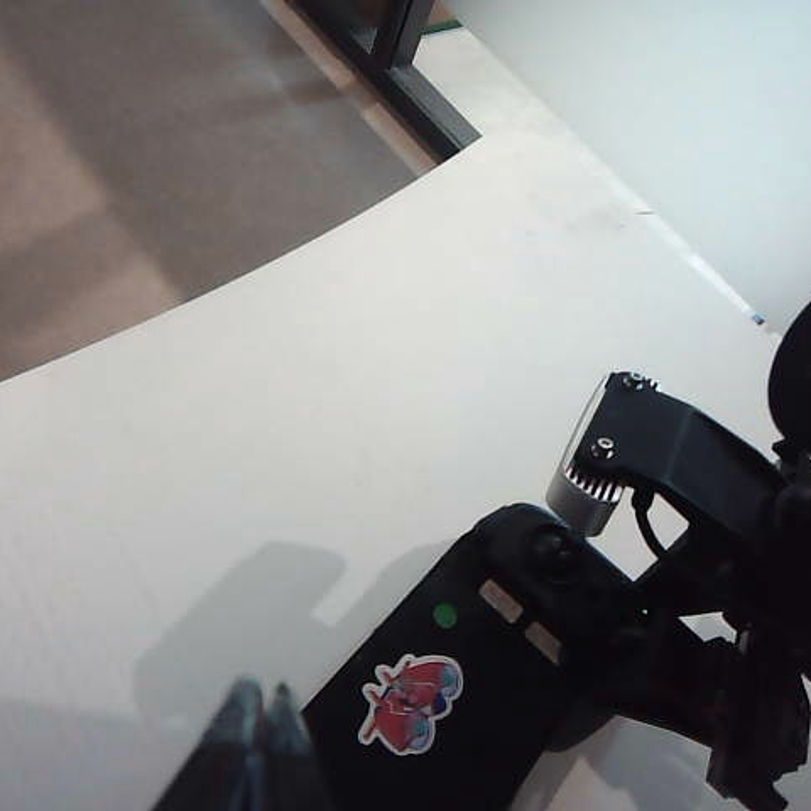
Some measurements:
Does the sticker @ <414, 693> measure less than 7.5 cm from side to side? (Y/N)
Y.
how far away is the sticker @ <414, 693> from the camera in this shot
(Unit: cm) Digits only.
30.6
